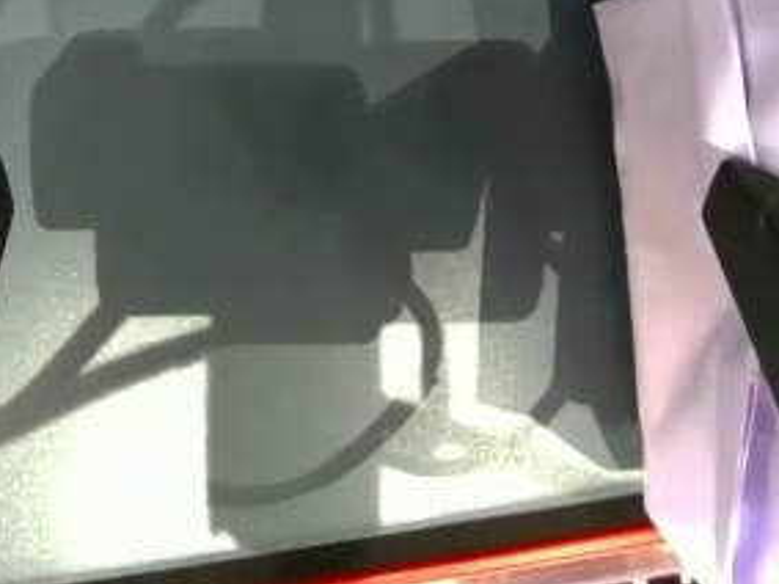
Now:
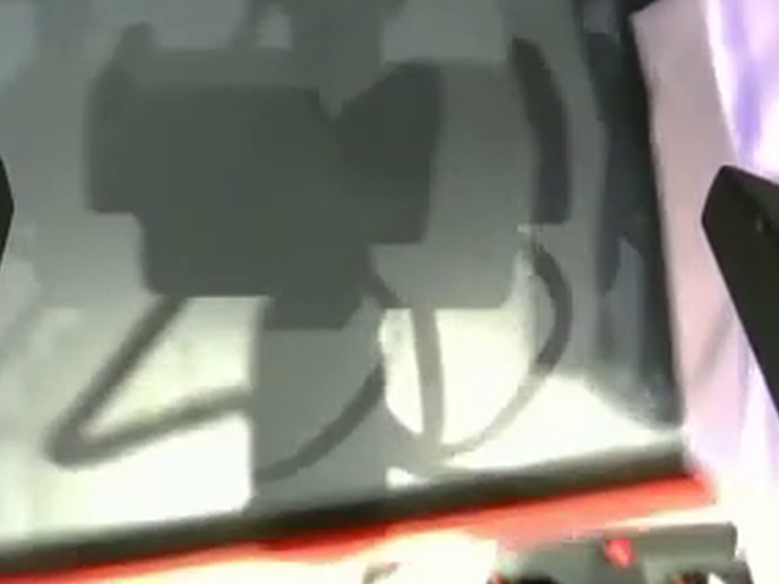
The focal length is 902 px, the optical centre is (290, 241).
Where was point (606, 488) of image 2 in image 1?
[576, 546]
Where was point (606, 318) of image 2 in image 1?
[580, 361]
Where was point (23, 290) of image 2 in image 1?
out of view
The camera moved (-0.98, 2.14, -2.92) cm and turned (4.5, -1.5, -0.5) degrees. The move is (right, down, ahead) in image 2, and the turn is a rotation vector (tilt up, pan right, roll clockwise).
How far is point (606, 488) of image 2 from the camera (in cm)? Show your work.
Same point in image 1: (576, 546)
Lens distortion: small
Without the rotation = (576, 546) rotated by (-4.5, 1.5, 0.5) degrees = (608, 633)
Shift in y = 633 - 488 = 145 px
Pixels from centre = 633 - 241 = 392 px
Depth = (focal length * move down - pixels from centre * move ahead) / shift = (902 * 2.14 - 392 * (-2.92)) / 145 = (1930.28 - (-1144.64)) / 145 = 3074.92 / 145 = 21.2 cm
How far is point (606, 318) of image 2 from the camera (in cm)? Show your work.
Same point in image 1: (580, 361)
Lens distortion: small
Without the rotation = (580, 361) rotated by (-4.5, 1.5, 0.5) degrees = (609, 438)
Shift in y = 438 - 318 = 120 px
Pixels from centre = 438 - 241 = 197 px
Depth = (focal length * move down - pixels from centre * move ahead) / shift = (902 * 2.14 - 197 * (-2.92)) / 120 = (1930.28 - (-575.24)) / 120 = 2505.52 / 120 = 20.9 cm
